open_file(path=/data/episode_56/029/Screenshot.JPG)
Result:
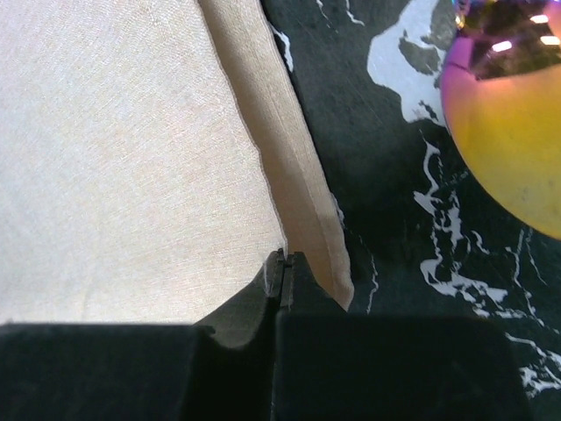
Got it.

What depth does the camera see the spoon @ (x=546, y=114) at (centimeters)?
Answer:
roughly 8.6 cm
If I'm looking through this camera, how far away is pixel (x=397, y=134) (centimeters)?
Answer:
roughly 13.0 cm
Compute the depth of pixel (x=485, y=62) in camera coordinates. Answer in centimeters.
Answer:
roughly 9.4 cm
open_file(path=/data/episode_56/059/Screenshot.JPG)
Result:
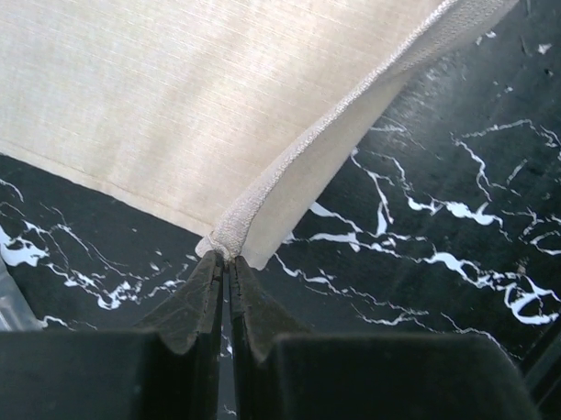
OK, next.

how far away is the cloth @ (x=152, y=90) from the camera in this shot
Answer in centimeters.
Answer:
roughly 24.2 cm
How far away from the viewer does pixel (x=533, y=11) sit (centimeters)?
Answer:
roughly 23.1 cm
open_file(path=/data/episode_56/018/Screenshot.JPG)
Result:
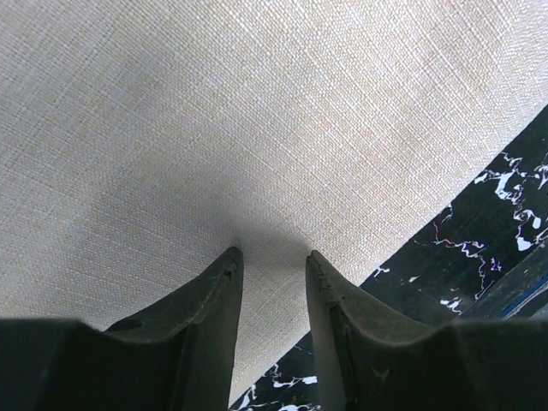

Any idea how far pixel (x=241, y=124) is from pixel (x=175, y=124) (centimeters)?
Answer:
roughly 2.0 cm
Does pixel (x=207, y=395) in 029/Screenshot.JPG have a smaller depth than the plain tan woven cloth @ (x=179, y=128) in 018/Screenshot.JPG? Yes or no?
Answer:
yes
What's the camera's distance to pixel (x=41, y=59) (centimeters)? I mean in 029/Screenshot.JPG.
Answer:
roughly 21.3 cm
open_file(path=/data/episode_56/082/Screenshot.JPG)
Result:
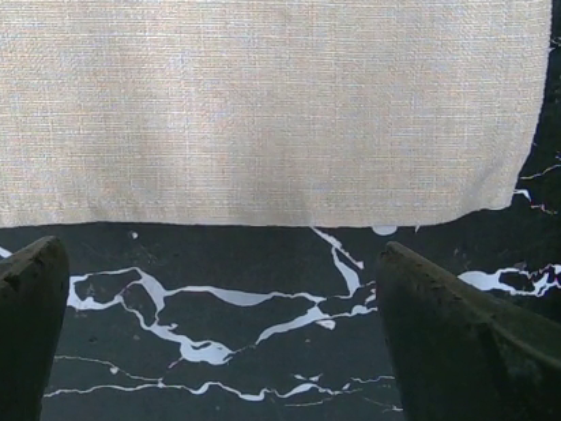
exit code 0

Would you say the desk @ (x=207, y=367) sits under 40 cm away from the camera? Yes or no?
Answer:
yes
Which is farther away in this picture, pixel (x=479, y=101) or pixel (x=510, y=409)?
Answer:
pixel (x=479, y=101)
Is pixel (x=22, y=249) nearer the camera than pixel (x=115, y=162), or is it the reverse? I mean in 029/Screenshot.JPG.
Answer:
pixel (x=115, y=162)
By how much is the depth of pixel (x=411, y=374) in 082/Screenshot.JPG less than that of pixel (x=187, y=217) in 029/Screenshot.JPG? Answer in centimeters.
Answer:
7.8 cm
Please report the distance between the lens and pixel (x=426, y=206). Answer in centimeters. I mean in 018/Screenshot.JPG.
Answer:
roughly 17.4 cm
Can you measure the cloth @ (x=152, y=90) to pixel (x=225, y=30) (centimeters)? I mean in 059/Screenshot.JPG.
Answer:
roughly 5.7 cm
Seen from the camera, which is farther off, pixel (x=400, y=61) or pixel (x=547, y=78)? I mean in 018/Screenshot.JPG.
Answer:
pixel (x=547, y=78)
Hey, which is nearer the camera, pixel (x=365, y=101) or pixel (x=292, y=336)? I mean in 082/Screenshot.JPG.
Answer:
pixel (x=365, y=101)
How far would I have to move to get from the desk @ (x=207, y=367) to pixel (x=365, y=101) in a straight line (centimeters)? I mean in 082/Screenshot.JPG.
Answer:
roughly 12.3 cm
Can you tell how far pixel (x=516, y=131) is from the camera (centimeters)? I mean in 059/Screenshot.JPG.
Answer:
roughly 24.7 cm
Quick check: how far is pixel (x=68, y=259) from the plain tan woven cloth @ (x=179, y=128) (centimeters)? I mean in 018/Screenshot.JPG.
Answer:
roughly 5.7 cm
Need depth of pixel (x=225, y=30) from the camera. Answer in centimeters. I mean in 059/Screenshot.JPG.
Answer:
roughly 23.3 cm
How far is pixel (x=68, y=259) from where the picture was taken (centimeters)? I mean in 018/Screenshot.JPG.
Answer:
roughly 12.0 cm
